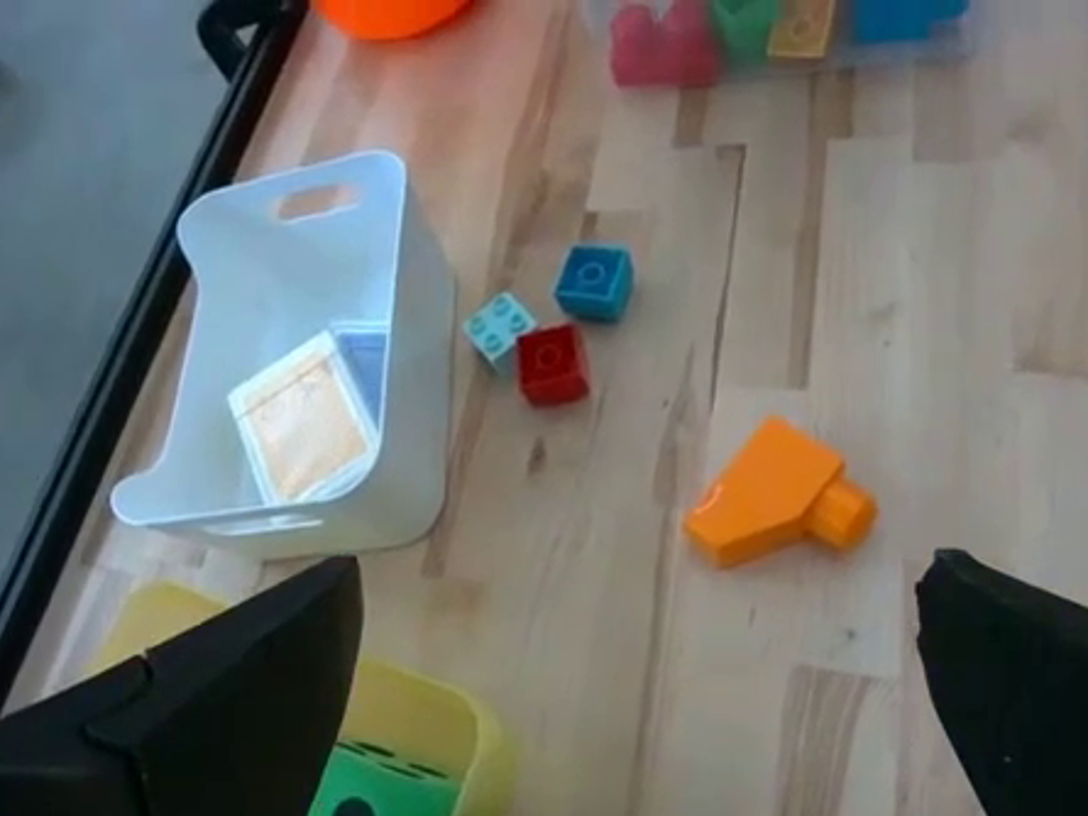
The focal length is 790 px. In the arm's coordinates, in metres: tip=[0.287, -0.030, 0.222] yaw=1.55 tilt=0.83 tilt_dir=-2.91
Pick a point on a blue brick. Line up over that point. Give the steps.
Blue brick: at (592, 291)
Spot straight below the gripper: (746, 745)
Error right in the image ≈ -0.055 m
Error up in the image ≈ 0.221 m
Image right, in the arm's axes = (cos(yaw), sin(yaw)) = (cos(1.55), sin(1.55)) = (0.021, 1.000)
Image up, in the arm's axes = (-sin(yaw), cos(yaw)) = (-1.000, 0.021)
Move = error right × image right + error up × image up = -0.055 × (0.021, 1.000) + 0.221 × (-1.000, 0.021) = (-0.222, -0.050) m
Goal = tip + move = (0.287, -0.030) + (-0.222, -0.050) = (0.065, -0.080) m
Length of the move = √((-0.222)² + (-0.050)²) = 0.228 m
Lined up before the move (within 0.02 m)? 0.228 ≥ 0.02, so no
